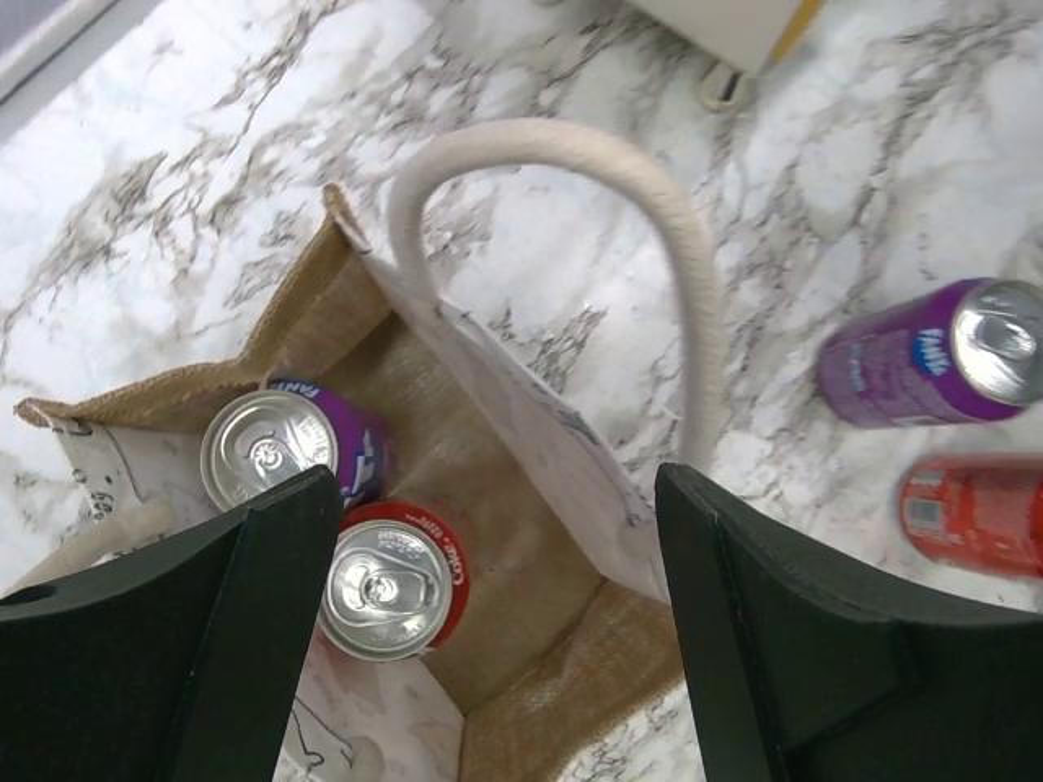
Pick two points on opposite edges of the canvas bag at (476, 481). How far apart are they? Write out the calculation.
Real size ≈ 20.7 cm
Edge pixels: (309, 243), (636, 707)
Apparent size = sqrt((636 - 309)^2 + (707 - 243)^2) = 568 px
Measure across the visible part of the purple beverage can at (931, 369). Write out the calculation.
Real size ≈ 6.0 cm
Edge pixels: (927, 296), (934, 424)
Apparent size = sqrt((934 - 927)^2 + (424 - 296)^2) = 128 px
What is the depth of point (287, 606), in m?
0.119
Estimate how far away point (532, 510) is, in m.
0.362
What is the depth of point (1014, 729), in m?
0.045
